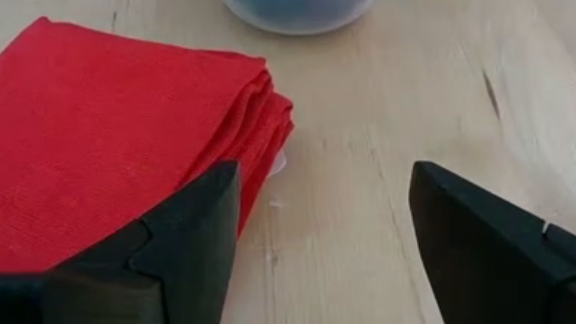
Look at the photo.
- the red folded cloth at (60, 147) distance (gripper tips): 3.5 in
